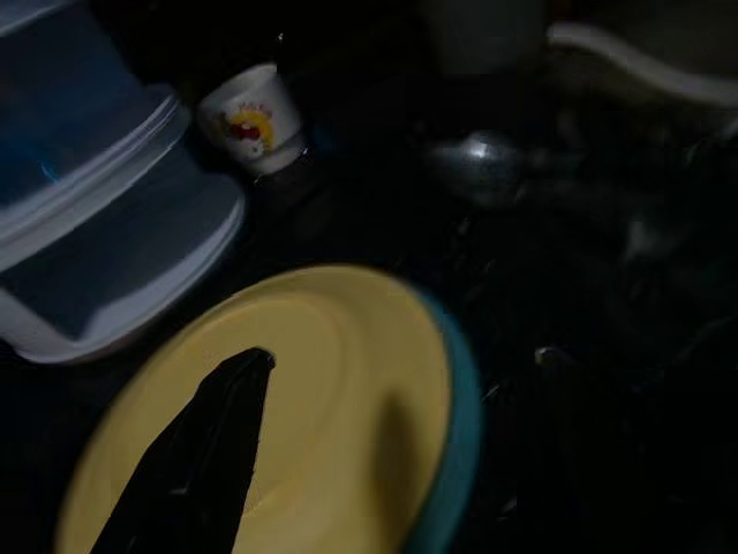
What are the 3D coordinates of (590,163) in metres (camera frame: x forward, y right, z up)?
(0.292, 0.137, 0.070)

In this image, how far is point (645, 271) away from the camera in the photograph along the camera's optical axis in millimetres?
219

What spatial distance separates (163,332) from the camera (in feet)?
1.143

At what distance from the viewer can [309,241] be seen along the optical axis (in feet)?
1.193

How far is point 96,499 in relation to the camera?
22.8 cm

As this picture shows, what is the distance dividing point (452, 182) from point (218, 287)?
0.195 meters

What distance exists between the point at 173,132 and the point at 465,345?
27.9 cm

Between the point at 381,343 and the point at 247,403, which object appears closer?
the point at 247,403

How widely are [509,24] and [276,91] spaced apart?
8.79 inches

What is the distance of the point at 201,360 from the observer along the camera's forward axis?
0.273 meters

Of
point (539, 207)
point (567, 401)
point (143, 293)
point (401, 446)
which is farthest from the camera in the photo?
point (143, 293)

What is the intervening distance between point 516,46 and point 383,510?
0.424 metres

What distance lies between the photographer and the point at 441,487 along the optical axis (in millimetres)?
172

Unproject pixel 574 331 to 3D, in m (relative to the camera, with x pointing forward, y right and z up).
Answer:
(0.213, 0.092, -0.025)

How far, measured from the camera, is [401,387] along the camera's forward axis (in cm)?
20.0

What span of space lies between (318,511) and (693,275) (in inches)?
7.38

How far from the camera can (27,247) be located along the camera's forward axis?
0.974 feet

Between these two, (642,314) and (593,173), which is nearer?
(642,314)

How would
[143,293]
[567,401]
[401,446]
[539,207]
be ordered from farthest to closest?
[143,293] > [539,207] > [401,446] > [567,401]

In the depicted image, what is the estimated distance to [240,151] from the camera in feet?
1.481

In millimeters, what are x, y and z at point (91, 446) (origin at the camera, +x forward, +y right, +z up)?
(273, -163, -99)

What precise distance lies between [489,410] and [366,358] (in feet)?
0.190

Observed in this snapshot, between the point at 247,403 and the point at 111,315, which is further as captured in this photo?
the point at 111,315
